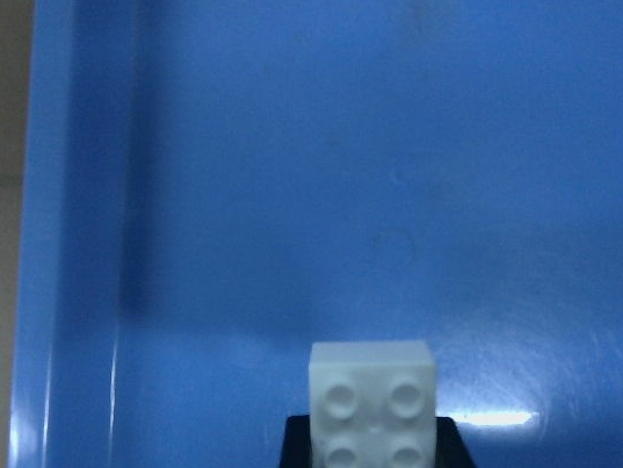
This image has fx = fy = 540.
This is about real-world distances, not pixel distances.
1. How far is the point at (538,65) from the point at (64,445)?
~233 mm
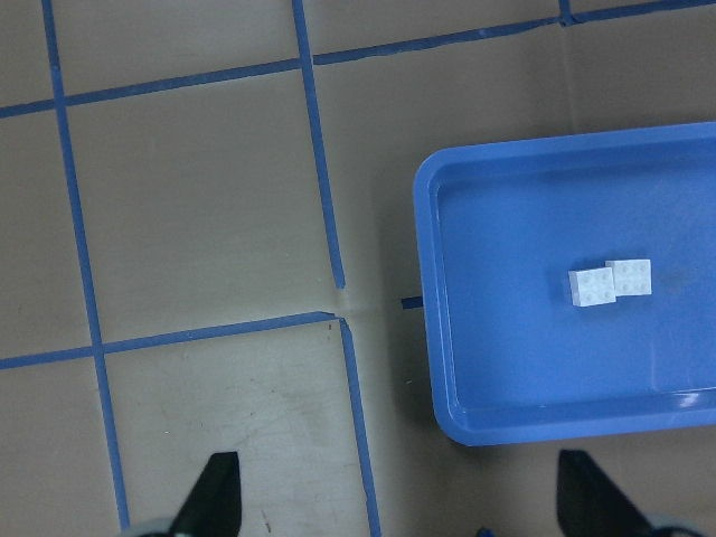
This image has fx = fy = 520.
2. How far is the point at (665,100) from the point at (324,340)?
~390 mm
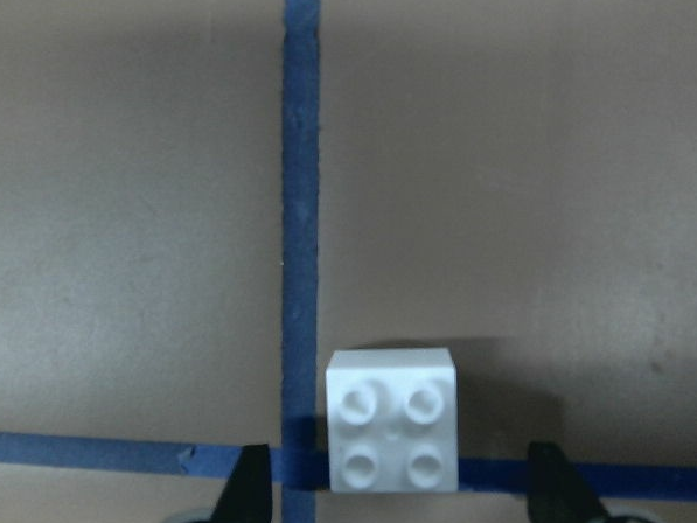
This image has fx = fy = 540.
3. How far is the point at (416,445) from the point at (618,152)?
~95 mm
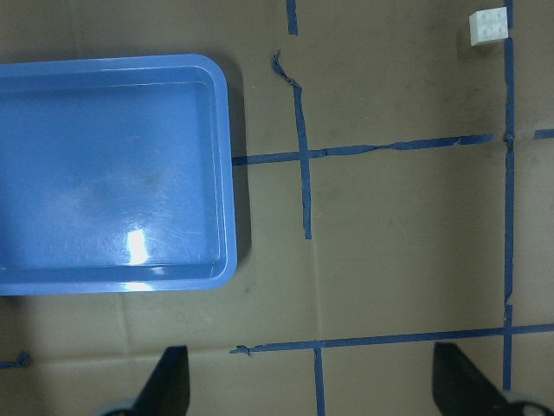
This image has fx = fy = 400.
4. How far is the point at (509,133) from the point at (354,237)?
~214 mm
